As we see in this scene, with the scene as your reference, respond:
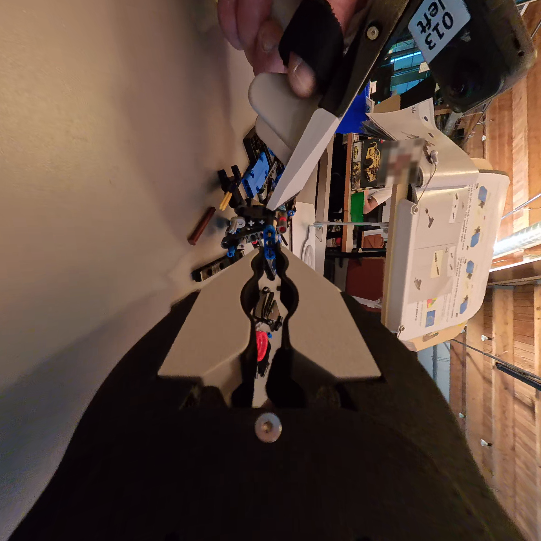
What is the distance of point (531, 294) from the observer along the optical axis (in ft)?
12.272

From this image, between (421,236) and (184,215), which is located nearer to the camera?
(184,215)

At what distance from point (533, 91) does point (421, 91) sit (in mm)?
4028

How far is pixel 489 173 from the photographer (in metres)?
0.397

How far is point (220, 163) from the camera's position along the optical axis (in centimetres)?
19.7

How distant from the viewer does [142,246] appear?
0.133 m

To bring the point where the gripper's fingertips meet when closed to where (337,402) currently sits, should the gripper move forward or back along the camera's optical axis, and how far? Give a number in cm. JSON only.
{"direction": "back", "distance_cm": 9.5}

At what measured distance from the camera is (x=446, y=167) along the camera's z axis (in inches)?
13.27

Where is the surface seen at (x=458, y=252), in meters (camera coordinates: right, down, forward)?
(0.337, -0.032, 0.407)

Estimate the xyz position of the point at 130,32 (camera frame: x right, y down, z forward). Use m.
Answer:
(-0.074, -0.126, 0.120)

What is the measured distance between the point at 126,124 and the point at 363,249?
317.1cm

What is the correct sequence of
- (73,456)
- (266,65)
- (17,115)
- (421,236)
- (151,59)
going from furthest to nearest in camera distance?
(421,236) → (266,65) → (151,59) → (17,115) → (73,456)

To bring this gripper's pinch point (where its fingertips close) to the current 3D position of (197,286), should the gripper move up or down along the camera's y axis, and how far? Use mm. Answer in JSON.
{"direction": "down", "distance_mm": 27}

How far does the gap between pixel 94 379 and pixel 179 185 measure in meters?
0.123

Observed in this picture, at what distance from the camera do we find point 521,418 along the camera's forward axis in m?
3.777

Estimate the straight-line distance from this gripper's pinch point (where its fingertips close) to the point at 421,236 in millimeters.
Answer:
309

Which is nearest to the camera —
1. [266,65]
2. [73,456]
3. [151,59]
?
[73,456]

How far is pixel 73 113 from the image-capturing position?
10.0 cm

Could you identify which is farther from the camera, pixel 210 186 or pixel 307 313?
pixel 210 186

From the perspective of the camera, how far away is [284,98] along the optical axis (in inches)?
5.48

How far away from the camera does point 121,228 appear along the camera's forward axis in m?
0.121

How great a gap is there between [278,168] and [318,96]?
6.51 inches

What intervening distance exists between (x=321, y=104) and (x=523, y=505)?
637.3 centimetres

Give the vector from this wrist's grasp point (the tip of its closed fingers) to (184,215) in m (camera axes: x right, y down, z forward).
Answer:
(-0.062, -0.024, 0.009)

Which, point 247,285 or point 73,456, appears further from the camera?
point 247,285

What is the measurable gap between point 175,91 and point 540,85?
6146 millimetres

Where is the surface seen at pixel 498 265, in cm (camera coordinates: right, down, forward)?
(362.9, -7.4, 361.6)
